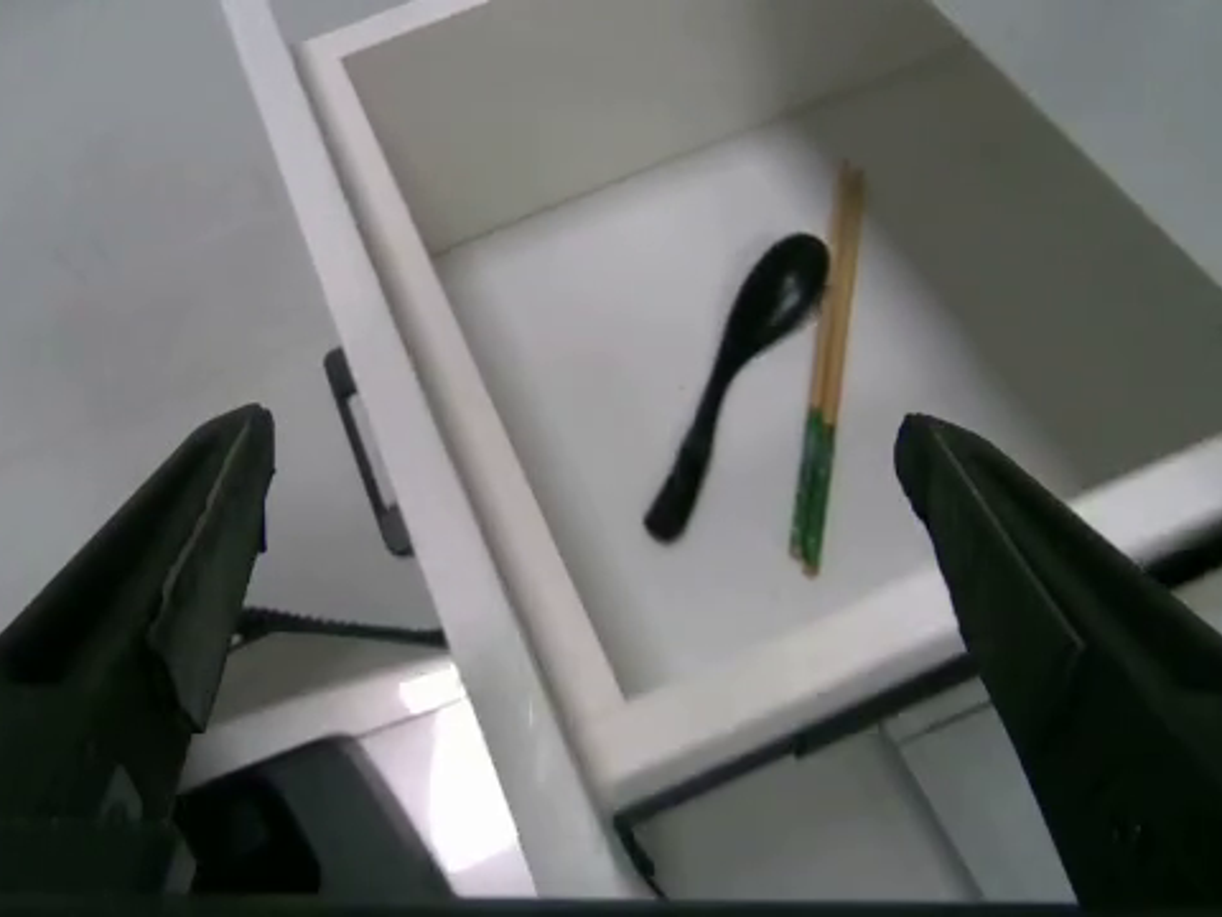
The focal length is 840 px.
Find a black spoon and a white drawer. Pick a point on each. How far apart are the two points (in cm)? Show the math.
Black spoon: pixel (777, 296), depth ≈ 41.9 cm
White drawer: pixel (579, 149), depth ≈ 44.9 cm
Offset in the image plane ≈ 12.9 cm
Depth offset = 44.9 − 41.9 = 3.0 cm
Total distance = √(offset in the image plane² + depth offset²) = √(12.9² + 3.0²) = 13.2 cm
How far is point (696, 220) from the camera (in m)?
0.48
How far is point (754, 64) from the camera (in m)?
0.44
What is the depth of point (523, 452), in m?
0.42
